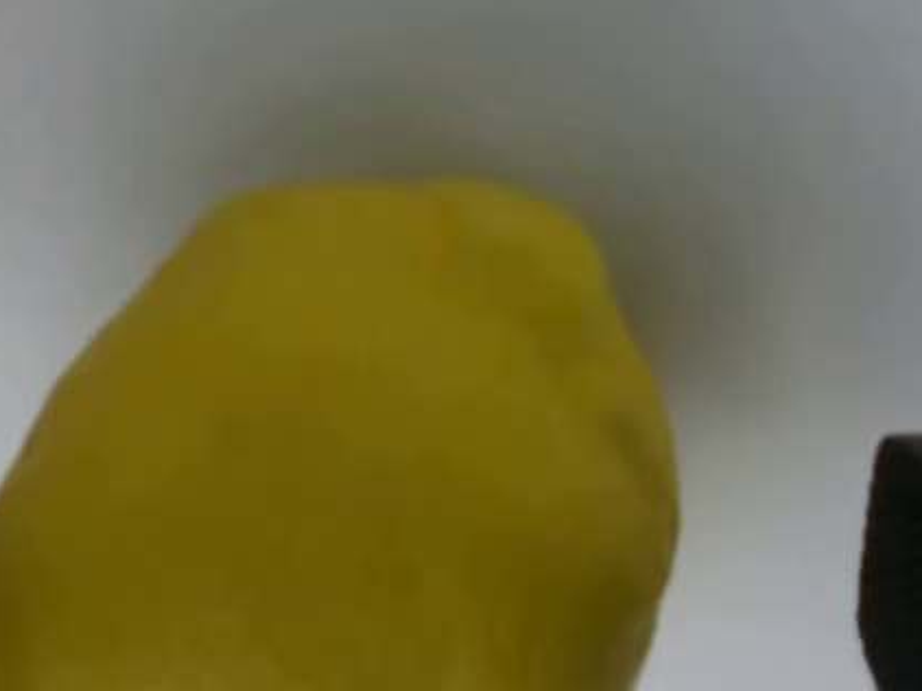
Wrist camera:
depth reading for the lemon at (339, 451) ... 0.099 m
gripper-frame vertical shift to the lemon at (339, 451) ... 0.017 m up
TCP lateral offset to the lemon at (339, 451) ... 0.004 m to the left
